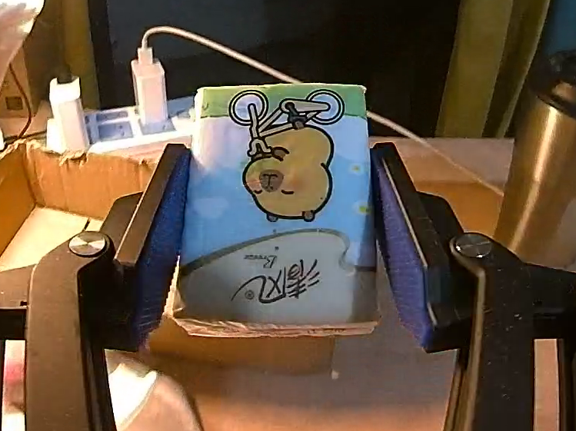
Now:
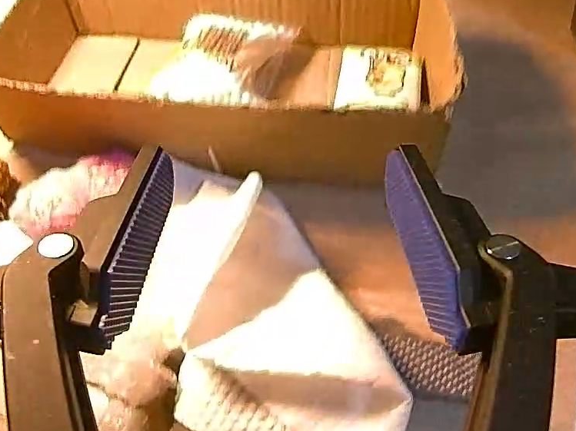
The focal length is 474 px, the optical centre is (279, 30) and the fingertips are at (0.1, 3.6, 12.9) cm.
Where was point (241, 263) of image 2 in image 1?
[140, 429]
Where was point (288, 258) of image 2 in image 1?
out of view
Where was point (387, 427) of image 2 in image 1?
out of view
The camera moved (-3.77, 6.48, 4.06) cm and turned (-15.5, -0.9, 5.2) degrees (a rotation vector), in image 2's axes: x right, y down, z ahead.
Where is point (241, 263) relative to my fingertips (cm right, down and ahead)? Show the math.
In image 1: (140, 429)
Lens distortion: too large to triangulate
Estimated depth ≈ 18.2 cm
Right of the camera ≈ -1.6 cm
Down from the camera ≈ 9.8 cm
From the fingertips = (right, down, depth) - fingertips = (-1.6, 9.8, 18.2) - (0.1, 3.6, 12.9) = (-1.7, 6.2, 5.3) cm
Is that point where the fingertips would close? no
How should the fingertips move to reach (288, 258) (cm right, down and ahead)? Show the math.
In image 1: out of view, so can't triangulate
Estimated depth ≈ 19.6 cm
Right of the camera ≈ 0.4 cm
Down from the camera ≈ 10.3 cm
From the fingertips = (right, down, depth) - fingertips = (0.4, 10.3, 19.6) - (0.1, 3.6, 12.9) = (0.3, 6.7, 6.7) cm
Is that point where the fingertips would close? no
